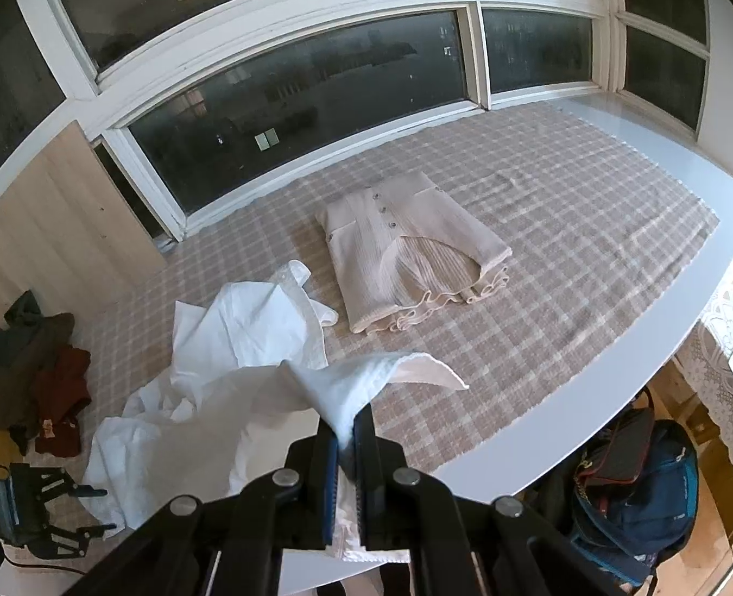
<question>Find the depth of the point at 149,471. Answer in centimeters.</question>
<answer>Roughly 31.2 centimeters from the viewpoint.</answer>
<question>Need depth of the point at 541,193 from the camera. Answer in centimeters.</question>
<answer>That's 52.7 centimeters.</answer>
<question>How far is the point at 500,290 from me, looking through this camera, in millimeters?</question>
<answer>420 millimeters.</answer>
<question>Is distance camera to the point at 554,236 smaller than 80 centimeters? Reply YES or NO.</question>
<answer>YES.</answer>
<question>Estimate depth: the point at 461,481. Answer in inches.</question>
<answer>That's 11.5 inches.</answer>
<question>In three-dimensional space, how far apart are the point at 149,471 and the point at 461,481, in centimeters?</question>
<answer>Around 37.1 centimeters.</answer>
